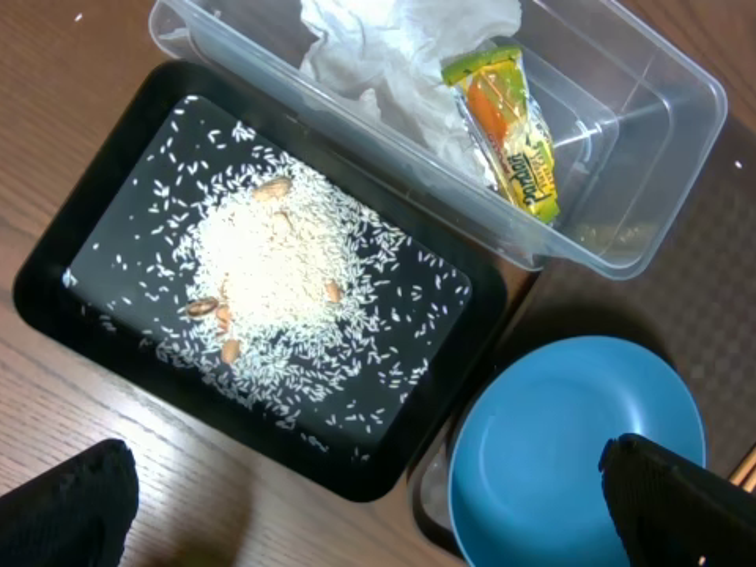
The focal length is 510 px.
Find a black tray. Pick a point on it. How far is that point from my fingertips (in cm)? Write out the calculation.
Where the fingertips would meet: at (361, 465), depth ≈ 9.5 cm
Black tray: at (70, 317), depth ≈ 33.8 cm
Ahead = object depth − fingertip depth = 33.8 − 9.5 = 24.3 cm
Right of the fingertips ≈ -19.6 cm
Down from the fingertips ≈ -1.2 cm
Distance = √(ahead² + right² + down²) = √(24.3² + (-19.6)² + (-1.2)²) = 31.2 cm
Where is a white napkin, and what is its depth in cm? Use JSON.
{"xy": [381, 49], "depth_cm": 33.5}
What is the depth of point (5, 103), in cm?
32.3
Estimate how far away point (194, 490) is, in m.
0.364
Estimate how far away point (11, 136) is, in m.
0.325
